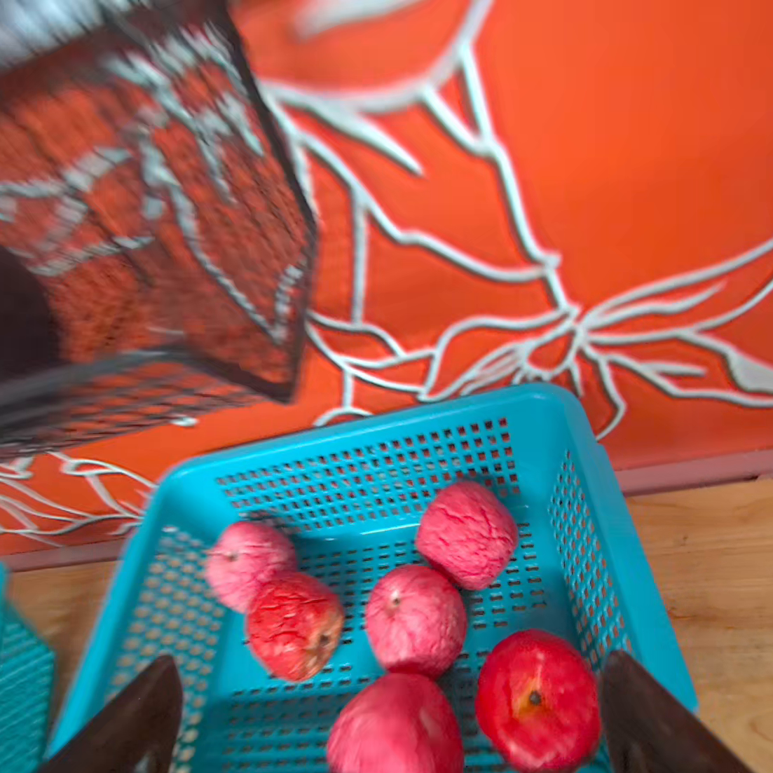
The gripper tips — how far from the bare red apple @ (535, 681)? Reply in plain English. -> Straight-line range from the fingertips to the bare red apple @ (535, 681): 20.7 centimetres.
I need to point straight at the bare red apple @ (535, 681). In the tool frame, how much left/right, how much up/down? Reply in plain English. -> The in-plane displacement from the gripper axis to the bare red apple @ (535, 681) amounts to 7.9 centimetres to the right and 15.7 centimetres down.
